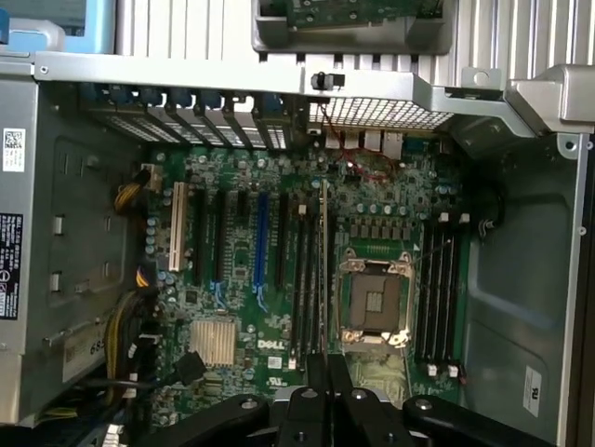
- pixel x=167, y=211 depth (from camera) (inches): 14.3
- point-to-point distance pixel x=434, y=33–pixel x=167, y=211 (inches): 12.5
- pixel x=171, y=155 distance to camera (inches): 14.3
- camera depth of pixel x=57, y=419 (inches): 12.2
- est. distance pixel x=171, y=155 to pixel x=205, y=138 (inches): 2.2
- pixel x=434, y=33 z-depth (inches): 14.0
